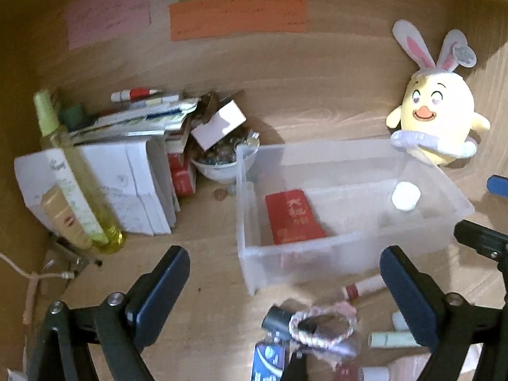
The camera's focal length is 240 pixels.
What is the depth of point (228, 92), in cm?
36.0
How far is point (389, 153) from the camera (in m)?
0.345
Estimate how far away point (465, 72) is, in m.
0.348
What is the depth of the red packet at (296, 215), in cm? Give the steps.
Physical size ≈ 5.6 cm
Endpoints: (269, 221), (313, 212)
Size in the image = sqrt((313 - 269)^2 + (221 - 212)^2) = 45 px
Depth = focal length * physical size / size in the image = 240 * 5.6 / 45 = 29.9 cm
